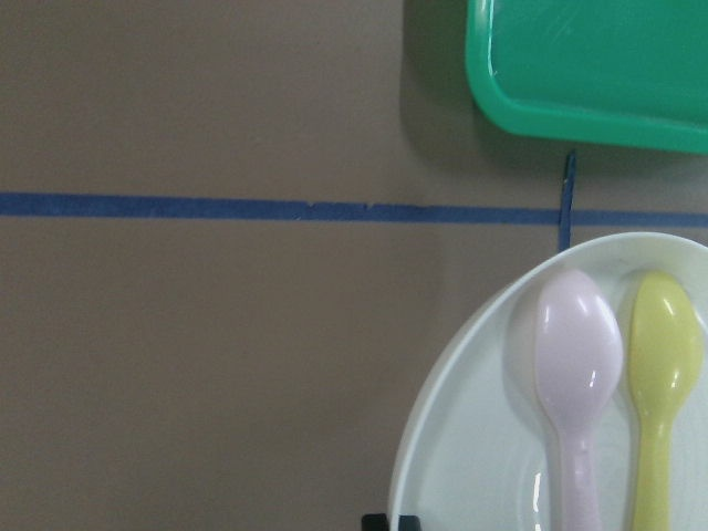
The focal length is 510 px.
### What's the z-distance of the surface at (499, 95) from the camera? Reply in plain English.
It's roughly 0.257 metres from the lens.

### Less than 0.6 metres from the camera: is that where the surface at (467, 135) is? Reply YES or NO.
YES.

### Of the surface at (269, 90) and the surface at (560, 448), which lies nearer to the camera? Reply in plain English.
The surface at (560, 448) is in front.

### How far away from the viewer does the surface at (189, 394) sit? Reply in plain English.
It's 0.248 metres away.

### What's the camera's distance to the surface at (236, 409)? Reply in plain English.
The camera is 0.256 metres from the surface at (236, 409).

